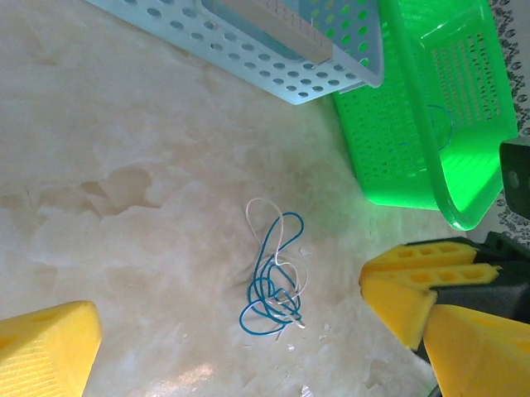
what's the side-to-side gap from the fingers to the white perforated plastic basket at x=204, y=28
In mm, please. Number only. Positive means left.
35

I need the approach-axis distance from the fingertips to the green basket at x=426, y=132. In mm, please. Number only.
182

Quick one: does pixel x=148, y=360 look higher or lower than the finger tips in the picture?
lower

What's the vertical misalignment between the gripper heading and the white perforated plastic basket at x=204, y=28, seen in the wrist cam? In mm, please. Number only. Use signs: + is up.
80

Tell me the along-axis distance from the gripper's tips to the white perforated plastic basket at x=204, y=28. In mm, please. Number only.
154

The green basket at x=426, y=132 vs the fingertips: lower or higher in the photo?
higher

